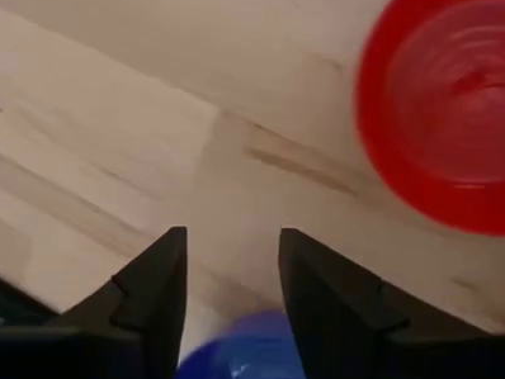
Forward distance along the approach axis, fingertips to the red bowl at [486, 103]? 9.8 cm.
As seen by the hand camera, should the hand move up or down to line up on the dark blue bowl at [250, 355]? Down.
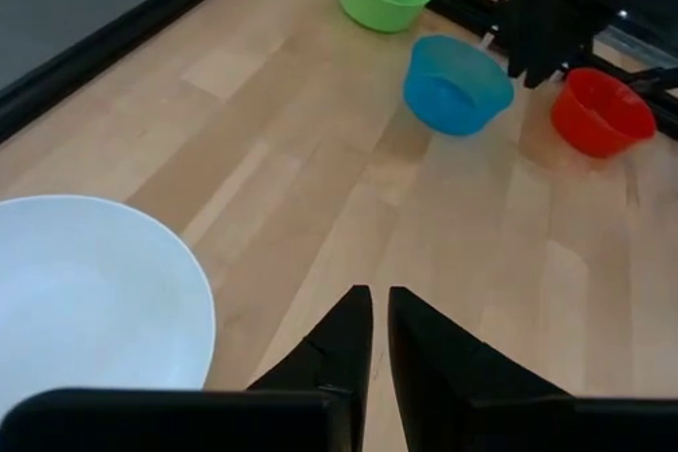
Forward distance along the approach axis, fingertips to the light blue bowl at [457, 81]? 40.0 cm.
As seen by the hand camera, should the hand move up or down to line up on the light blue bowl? Up.
